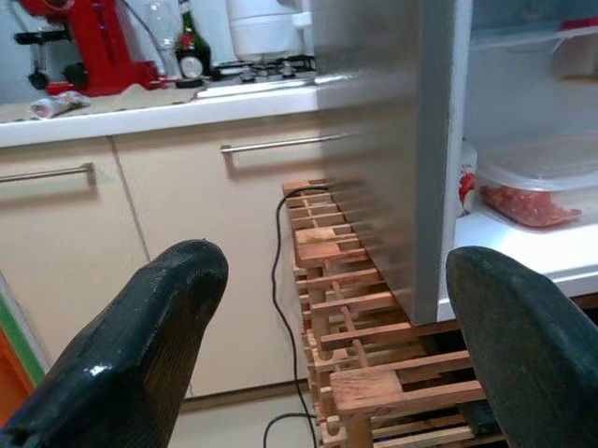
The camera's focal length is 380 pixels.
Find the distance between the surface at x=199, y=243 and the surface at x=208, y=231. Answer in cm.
Close to 67.4 cm.

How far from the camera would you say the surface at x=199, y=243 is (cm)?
Roughly 9.2 cm from the viewpoint.

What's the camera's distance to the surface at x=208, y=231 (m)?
Roughly 0.747 m from the viewpoint.

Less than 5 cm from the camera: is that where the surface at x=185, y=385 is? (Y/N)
N

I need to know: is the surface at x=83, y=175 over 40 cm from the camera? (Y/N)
Y

